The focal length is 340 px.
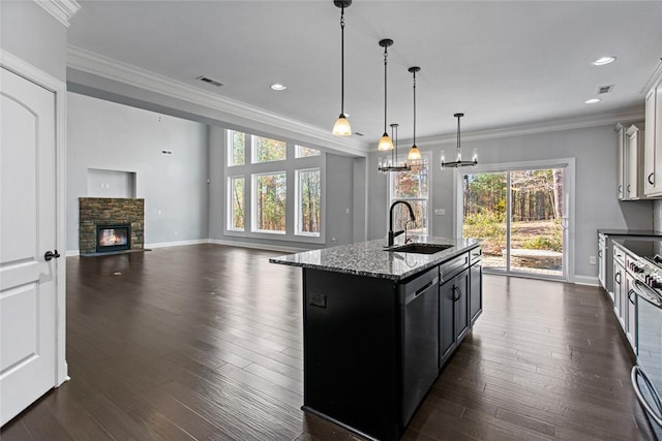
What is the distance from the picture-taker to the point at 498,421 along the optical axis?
2010mm

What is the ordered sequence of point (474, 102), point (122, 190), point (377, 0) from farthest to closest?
point (122, 190) > point (474, 102) > point (377, 0)

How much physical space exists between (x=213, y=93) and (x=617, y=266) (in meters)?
5.05

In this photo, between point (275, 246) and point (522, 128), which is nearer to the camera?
point (522, 128)

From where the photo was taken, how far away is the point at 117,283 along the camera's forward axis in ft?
18.0

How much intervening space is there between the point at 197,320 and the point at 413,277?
8.98 ft

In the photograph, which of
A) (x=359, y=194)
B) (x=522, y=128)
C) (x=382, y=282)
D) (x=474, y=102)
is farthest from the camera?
(x=359, y=194)

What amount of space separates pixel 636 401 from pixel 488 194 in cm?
469

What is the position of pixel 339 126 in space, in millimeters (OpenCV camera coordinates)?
(71, -756, 2746)

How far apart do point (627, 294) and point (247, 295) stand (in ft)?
13.7

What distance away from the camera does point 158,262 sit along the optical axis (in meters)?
7.57

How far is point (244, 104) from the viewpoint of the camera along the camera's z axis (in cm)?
493

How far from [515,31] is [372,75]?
1.47 meters

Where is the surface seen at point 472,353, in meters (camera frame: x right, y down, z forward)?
(1.22, 1.16, 2.96)

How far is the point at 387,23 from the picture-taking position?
2807mm

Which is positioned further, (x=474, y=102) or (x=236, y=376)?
(x=474, y=102)

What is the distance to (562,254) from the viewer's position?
5.82 m

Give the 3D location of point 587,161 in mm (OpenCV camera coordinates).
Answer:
(4133, -952, 5520)

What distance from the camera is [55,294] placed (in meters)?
2.34

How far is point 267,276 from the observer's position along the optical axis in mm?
6000

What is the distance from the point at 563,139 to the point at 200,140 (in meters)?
10.2

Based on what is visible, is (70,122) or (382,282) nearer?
(382,282)

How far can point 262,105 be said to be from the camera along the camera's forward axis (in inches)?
197
